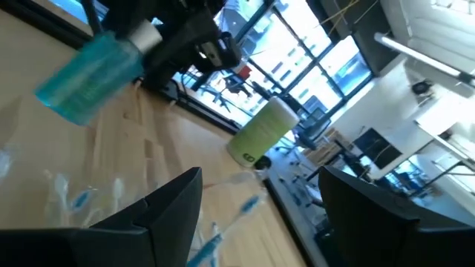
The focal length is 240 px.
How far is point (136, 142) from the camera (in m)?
0.444
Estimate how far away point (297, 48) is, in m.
4.016
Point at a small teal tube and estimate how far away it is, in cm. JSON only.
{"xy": [105, 67], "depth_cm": 16.3}
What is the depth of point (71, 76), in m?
0.156
